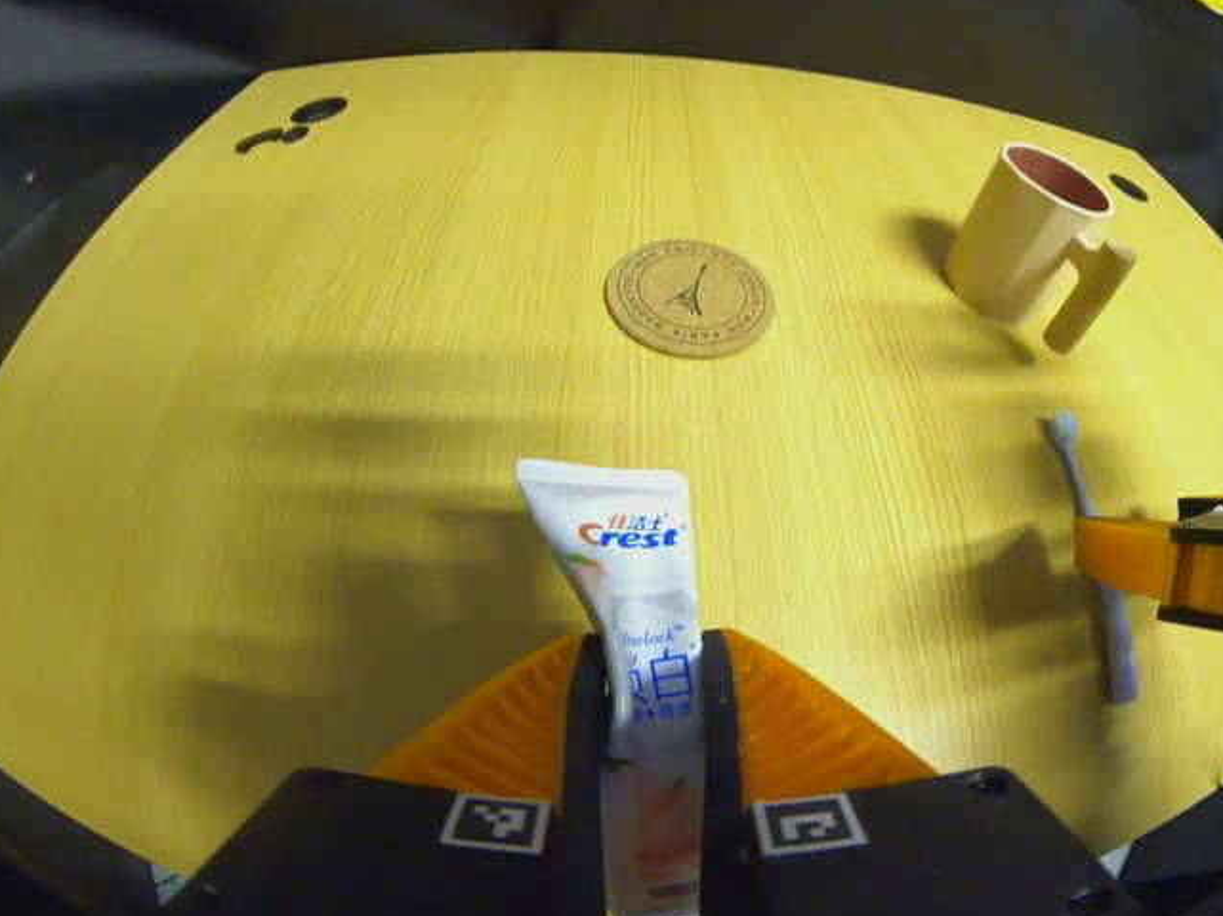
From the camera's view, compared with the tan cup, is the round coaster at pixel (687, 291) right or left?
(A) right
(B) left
B
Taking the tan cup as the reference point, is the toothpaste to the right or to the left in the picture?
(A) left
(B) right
A
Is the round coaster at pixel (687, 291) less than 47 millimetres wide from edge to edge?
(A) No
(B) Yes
A
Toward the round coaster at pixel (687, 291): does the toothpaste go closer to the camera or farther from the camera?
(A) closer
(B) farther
B
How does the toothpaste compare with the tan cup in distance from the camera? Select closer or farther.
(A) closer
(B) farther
A
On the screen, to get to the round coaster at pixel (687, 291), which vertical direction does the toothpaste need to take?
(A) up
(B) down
A
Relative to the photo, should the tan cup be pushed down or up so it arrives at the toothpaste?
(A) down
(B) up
A
